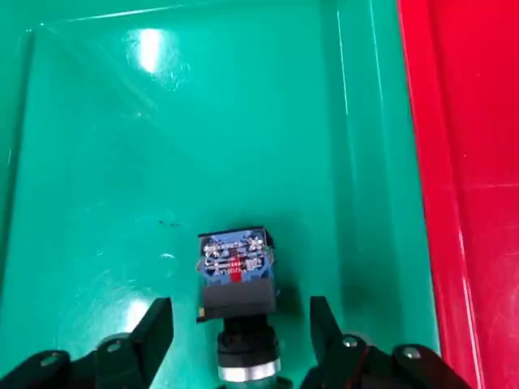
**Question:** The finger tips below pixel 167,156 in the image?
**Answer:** yes

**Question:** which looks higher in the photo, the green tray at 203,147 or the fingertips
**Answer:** the green tray at 203,147

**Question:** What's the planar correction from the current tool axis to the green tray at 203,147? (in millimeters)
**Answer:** 26 mm to the left and 80 mm up

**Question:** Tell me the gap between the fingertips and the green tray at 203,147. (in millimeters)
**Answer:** 95 mm

